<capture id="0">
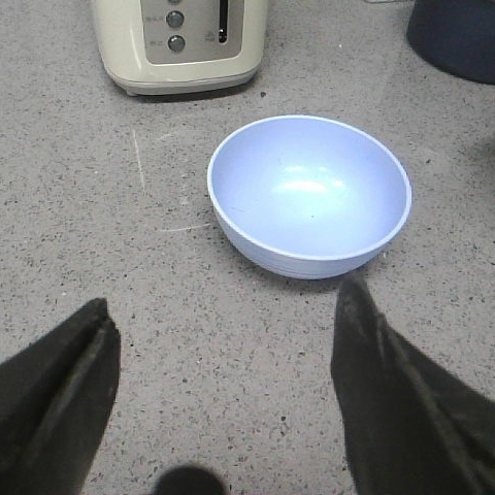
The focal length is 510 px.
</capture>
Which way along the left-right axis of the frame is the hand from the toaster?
right
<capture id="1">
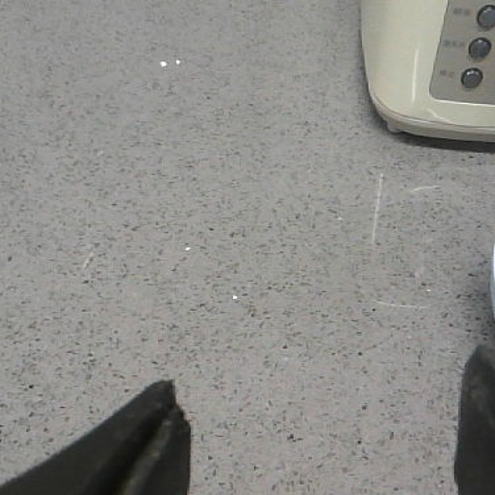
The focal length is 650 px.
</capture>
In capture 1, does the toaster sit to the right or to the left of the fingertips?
right
